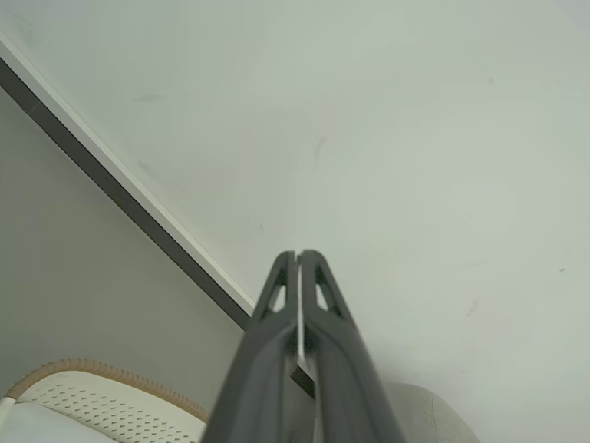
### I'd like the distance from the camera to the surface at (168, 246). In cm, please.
Roughly 72.1 centimeters.

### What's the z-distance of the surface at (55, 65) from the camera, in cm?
Roughly 56.2 centimeters.

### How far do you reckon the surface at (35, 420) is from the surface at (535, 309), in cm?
Roughly 79.5 centimeters.

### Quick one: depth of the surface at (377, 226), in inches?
Roughly 25.2 inches.

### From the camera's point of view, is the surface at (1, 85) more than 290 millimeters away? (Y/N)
Y.

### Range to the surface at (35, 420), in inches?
Roughly 15.0 inches.

